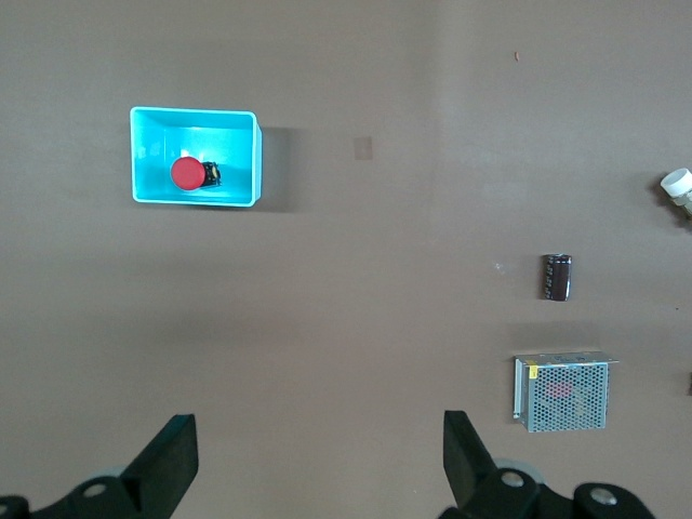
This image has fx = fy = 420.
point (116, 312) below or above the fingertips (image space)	above
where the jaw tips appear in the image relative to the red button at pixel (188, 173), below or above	below
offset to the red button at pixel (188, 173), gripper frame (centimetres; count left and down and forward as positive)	+17.5, -13.8, +32.9
